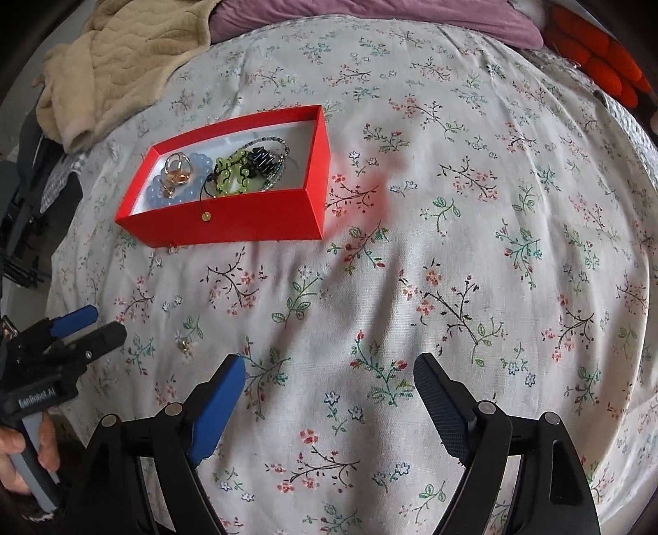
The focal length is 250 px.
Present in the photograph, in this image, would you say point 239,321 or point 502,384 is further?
point 239,321

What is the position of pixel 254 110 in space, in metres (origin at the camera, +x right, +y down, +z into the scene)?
(-0.090, -0.212, 0.238)

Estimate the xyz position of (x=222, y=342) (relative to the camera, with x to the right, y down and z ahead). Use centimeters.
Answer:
(-7.9, 3.8, 17.0)

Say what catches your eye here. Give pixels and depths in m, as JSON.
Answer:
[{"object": "red box", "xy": [230, 222], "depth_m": 0.165}]

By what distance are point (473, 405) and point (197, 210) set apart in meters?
0.185

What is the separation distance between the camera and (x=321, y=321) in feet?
0.533

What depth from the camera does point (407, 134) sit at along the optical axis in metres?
0.195

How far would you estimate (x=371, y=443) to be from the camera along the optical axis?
0.132m

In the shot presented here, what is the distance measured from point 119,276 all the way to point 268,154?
20.3cm

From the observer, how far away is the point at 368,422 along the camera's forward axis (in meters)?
0.138

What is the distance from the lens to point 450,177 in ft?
0.587

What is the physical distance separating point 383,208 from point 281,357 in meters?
0.126

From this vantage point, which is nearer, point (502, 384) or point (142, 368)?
point (502, 384)

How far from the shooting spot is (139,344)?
17.7 cm

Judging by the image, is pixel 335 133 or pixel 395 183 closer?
pixel 395 183

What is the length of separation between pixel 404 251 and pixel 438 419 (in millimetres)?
111

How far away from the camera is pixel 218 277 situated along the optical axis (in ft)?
0.609

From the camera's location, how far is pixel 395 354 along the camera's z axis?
0.491ft
